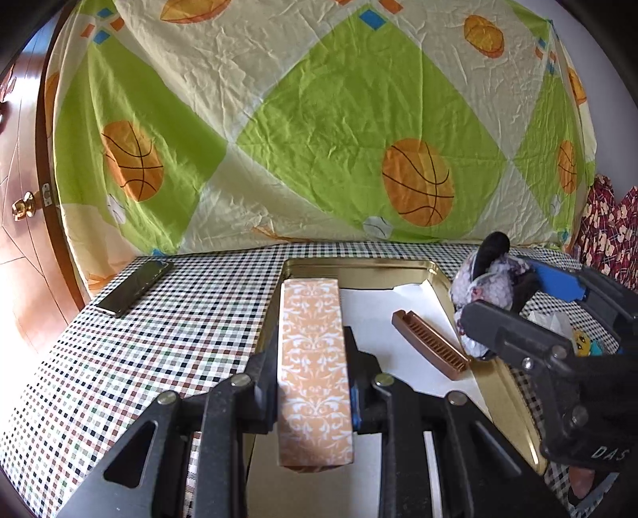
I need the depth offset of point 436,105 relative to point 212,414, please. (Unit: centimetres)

24.6 centimetres

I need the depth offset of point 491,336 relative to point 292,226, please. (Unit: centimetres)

-35.6 centimetres

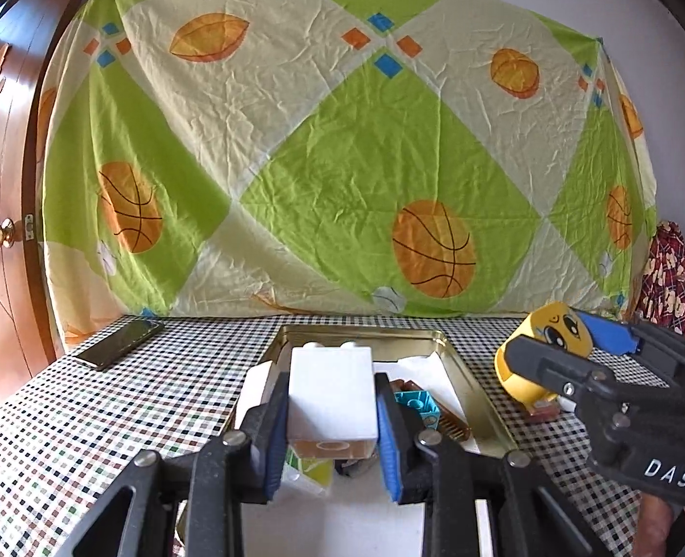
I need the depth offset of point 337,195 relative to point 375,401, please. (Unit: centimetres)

33.7 centimetres

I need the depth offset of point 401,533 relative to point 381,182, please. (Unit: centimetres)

-30.4 centimetres

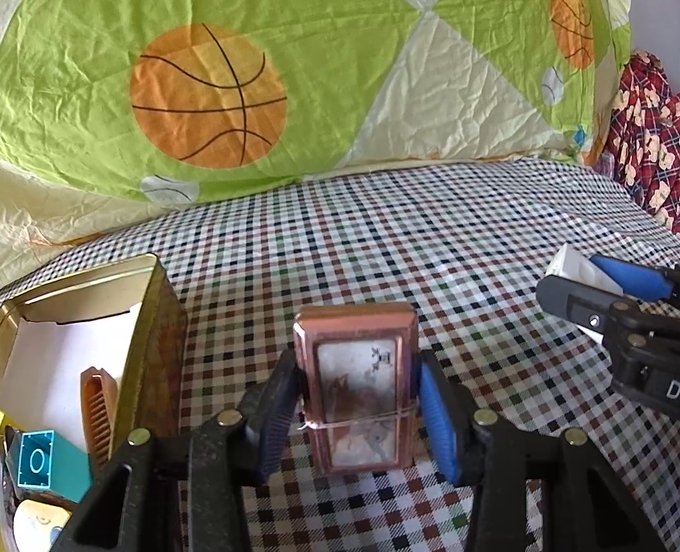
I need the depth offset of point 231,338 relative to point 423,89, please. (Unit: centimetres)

-11.6 centimetres

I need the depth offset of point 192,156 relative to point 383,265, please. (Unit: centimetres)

3.6 centimetres

